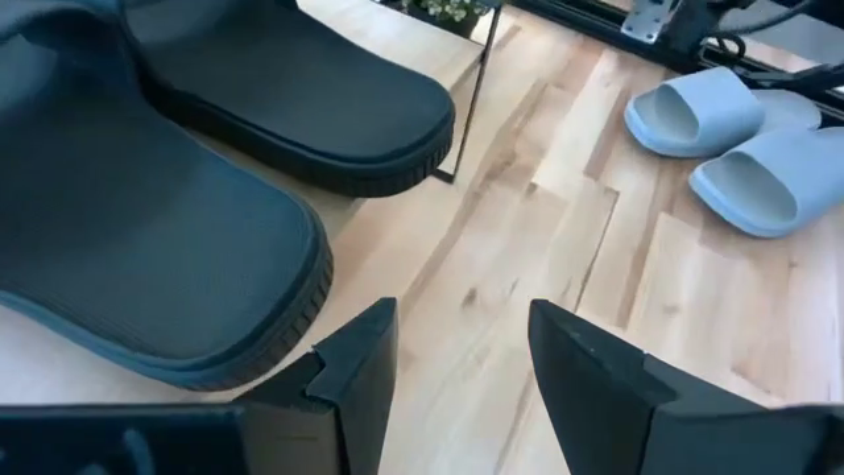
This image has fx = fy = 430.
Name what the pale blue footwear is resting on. The wooden floor
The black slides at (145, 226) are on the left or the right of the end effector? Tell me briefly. left
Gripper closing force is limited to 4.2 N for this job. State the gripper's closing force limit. 4.2 N
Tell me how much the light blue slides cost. The photo doesn't show a price, so I can't tell what they cost.
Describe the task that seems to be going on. Possibly picking up or arranging footwear
